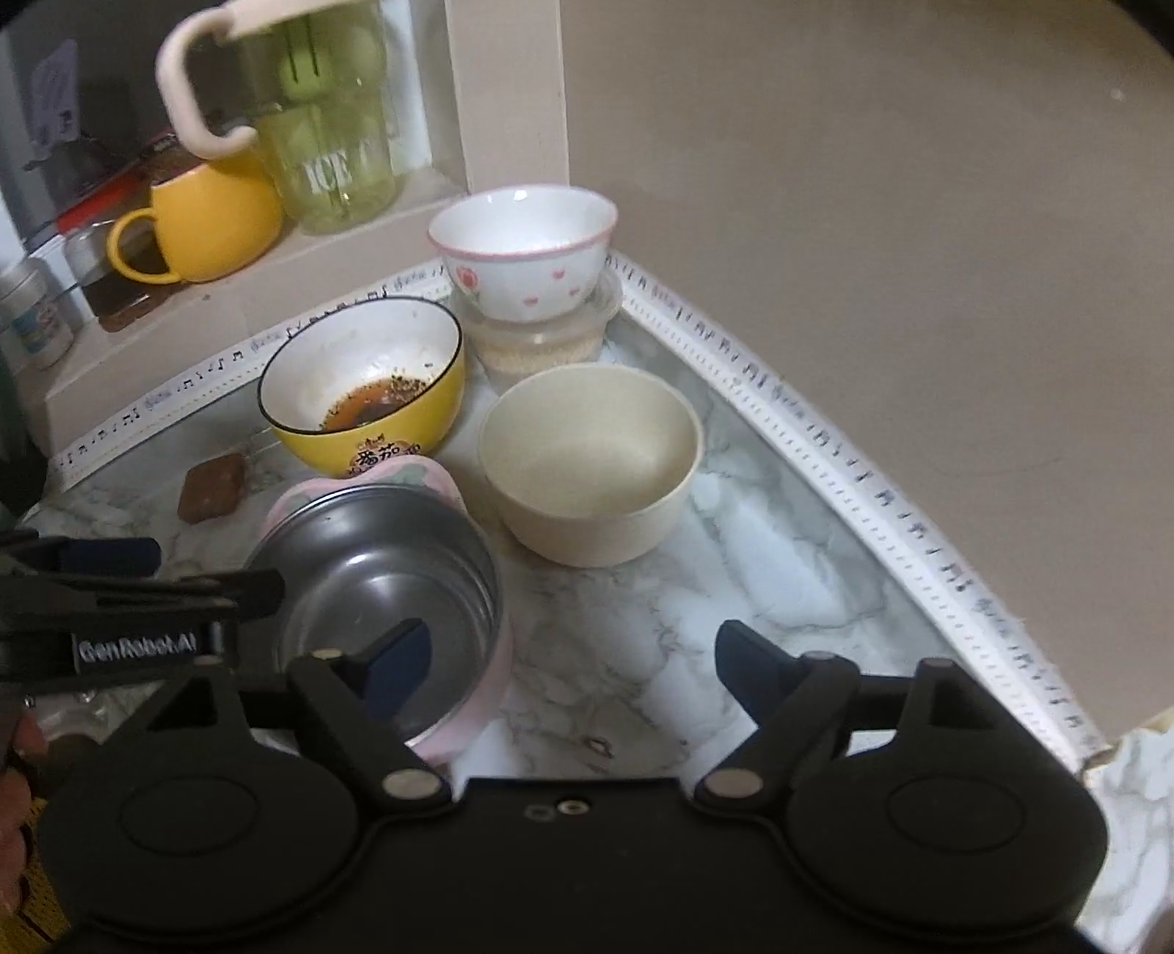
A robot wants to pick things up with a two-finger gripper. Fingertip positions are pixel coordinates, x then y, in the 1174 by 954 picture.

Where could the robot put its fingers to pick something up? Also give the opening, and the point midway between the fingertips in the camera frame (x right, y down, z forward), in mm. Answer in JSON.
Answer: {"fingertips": [[172, 511], [256, 467]], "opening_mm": 77, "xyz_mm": [-260, -6, 332]}

